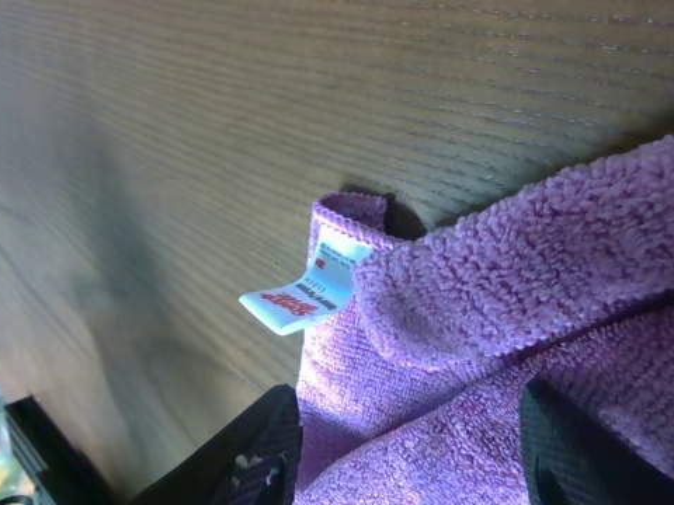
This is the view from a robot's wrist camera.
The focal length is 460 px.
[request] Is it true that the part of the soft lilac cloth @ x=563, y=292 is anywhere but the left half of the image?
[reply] Yes.
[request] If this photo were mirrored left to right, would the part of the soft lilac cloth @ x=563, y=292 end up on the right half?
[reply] No.
